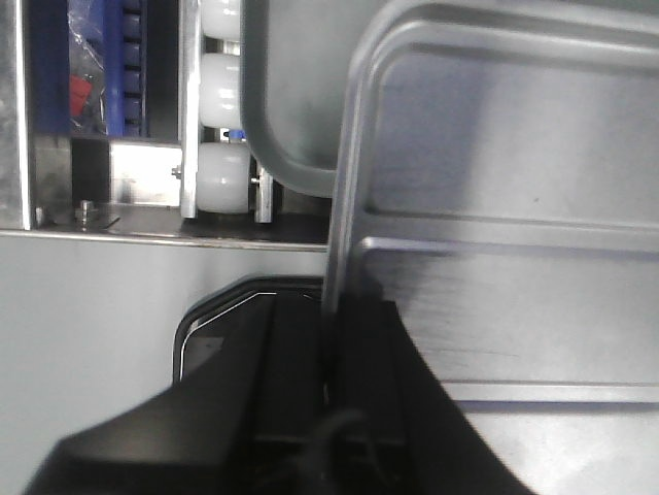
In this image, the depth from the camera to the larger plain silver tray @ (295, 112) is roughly 22.8 centimeters.
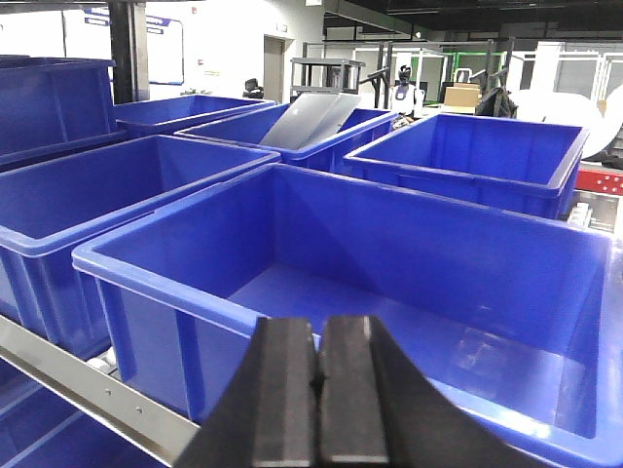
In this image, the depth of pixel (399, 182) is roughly 75.1 centimeters.
